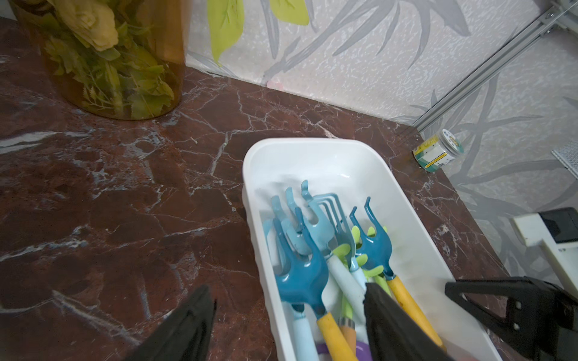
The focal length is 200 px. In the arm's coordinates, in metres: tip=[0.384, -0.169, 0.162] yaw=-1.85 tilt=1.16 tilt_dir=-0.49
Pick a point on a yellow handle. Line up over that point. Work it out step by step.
Yellow handle: at (328, 332)
Going straight down, the gripper lands at: (223, 318)
Offset right in the image ≈ 0.096 m
Offset up in the image ≈ -0.011 m
Image right, in the arm's axes = (cos(yaw), sin(yaw)) = (cos(-1.85), sin(-1.85)) = (-0.276, -0.961)
Image up, in the arm's axes = (-sin(yaw), cos(yaw)) = (0.961, -0.276)
Move = offset right × image right + offset up × image up = 0.096 × (-0.276, -0.961) + (-0.011) × (0.961, -0.276) = (-0.037, -0.089) m
New position = tip + move = (0.384, -0.169) + (-0.037, -0.089) = (0.347, -0.258) m
Distance to move = √((-0.037)² + (-0.089)²) = 0.096 m
Lined up before moving (within 0.02 m)? 0.096 ≥ 0.02, so no
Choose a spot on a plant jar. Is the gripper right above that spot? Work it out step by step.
Plant jar: at (113, 45)
Going straight down, the gripper lands at: (223, 318)
Offset right in the image ≈ -0.162 m
Offset up in the image ≈ 0.198 m
Image right, in the arm's axes = (cos(yaw), sin(yaw)) = (cos(-1.85), sin(-1.85)) = (-0.276, -0.961)
Image up, in the arm's axes = (-sin(yaw), cos(yaw)) = (0.961, -0.276)
Move = offset right × image right + offset up × image up = -0.162 × (-0.276, -0.961) + 0.198 × (0.961, -0.276) = (0.235, 0.101) m
New position = tip + move = (0.384, -0.169) + (0.235, 0.101) = (0.619, -0.068) m
Distance to move = √(0.235² + 0.101²) = 0.256 m
Lined up (within 0.02 m)? 0.256 ≥ 0.02, so no
